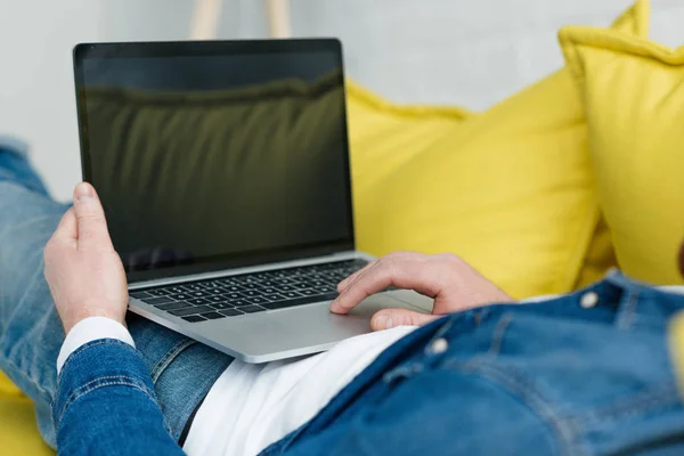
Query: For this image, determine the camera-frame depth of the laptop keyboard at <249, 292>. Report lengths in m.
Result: about 1.36 metres
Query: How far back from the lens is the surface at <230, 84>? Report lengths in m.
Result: about 1.45 metres
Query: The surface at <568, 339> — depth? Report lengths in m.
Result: about 0.96 metres
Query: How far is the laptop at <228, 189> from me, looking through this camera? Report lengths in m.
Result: about 1.45 metres
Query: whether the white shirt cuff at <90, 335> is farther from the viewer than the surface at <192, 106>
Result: no
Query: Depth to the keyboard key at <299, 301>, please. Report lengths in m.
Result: about 1.33 metres
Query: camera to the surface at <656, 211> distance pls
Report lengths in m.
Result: about 1.29 metres
